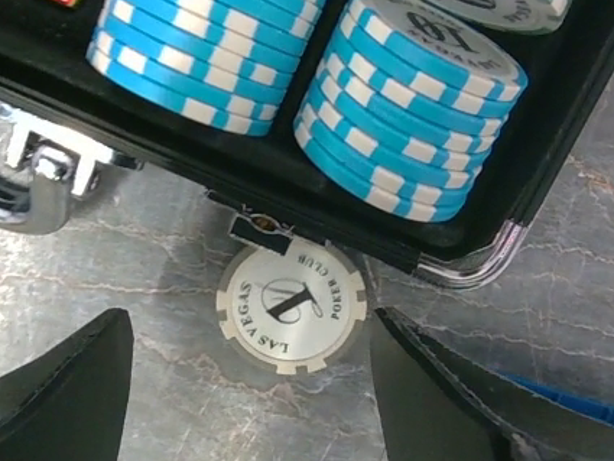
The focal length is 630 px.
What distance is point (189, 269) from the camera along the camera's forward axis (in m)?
0.166

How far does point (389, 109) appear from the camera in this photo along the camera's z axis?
11.7cm

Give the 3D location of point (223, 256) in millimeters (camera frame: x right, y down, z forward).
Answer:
(-23, 7, 166)

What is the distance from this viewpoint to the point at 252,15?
0.110 m

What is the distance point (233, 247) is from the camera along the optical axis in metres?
0.166

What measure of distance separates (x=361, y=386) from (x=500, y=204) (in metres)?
0.071

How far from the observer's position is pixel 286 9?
0.372 ft

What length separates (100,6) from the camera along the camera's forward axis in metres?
0.126

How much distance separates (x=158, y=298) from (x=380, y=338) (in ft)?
0.208

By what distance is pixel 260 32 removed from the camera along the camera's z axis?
112 mm

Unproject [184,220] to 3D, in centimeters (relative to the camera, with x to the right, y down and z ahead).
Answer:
(-3.3, -0.3, 16.3)

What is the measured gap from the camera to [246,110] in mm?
117

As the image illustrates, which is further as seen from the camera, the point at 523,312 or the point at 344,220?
the point at 523,312

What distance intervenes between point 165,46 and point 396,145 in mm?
45

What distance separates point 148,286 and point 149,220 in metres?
0.018

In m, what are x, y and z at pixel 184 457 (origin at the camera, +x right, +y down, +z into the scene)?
(-0.036, 0.067, 0.179)

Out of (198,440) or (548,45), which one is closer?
(548,45)

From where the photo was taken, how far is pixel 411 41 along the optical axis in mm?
116

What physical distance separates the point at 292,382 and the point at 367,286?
0.114 feet

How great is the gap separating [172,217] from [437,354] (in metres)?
0.082

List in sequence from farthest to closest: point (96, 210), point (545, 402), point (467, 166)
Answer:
1. point (96, 210)
2. point (467, 166)
3. point (545, 402)

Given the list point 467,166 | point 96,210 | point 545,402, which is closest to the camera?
point 545,402

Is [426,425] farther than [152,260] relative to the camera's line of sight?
No
